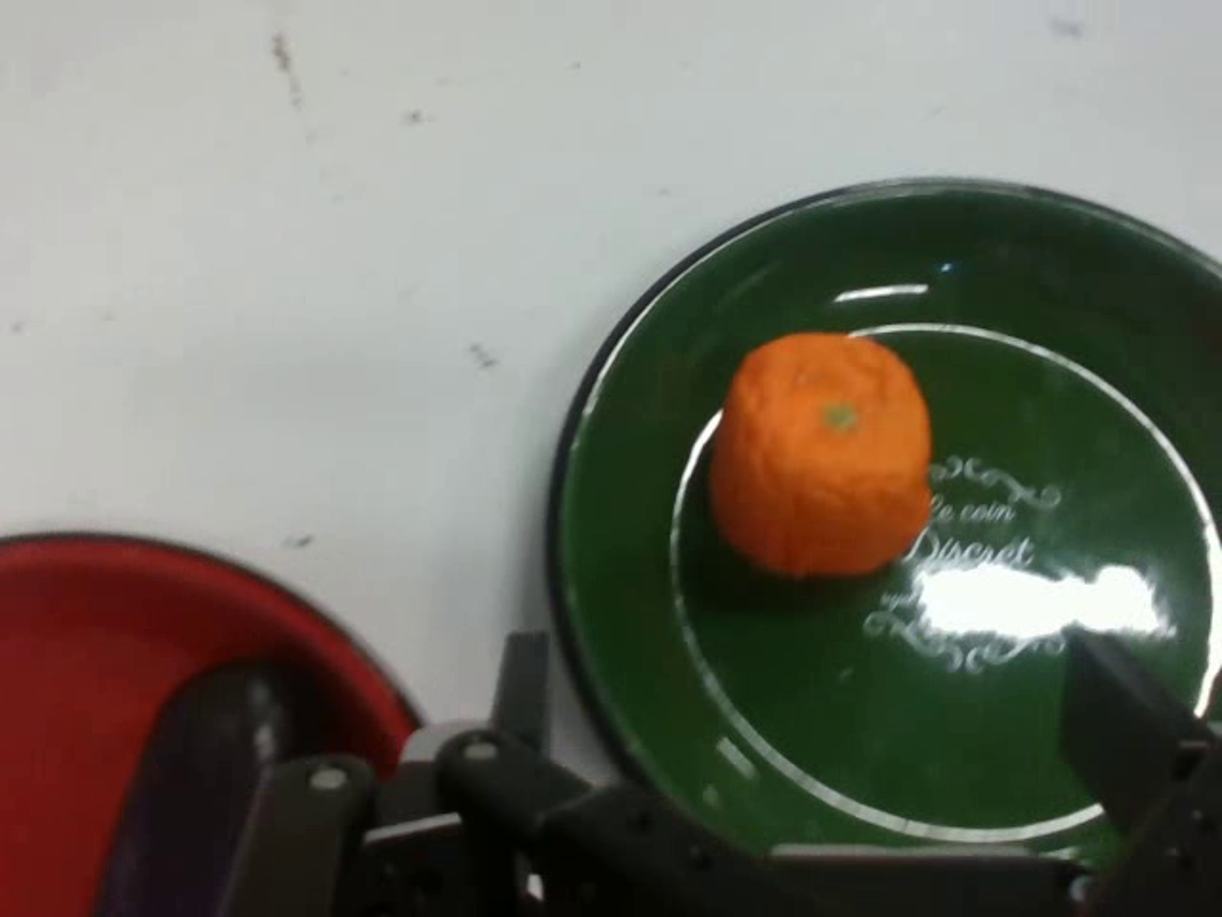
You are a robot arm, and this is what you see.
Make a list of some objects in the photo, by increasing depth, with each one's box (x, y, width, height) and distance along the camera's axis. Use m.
- dark purple eggplant: [94, 661, 231, 256], 0.267 m
- orange toy fruit: [710, 332, 222, 245], 0.294 m
- red bowl: [0, 535, 416, 382], 0.314 m
- green plate: [550, 181, 672, 683], 0.353 m

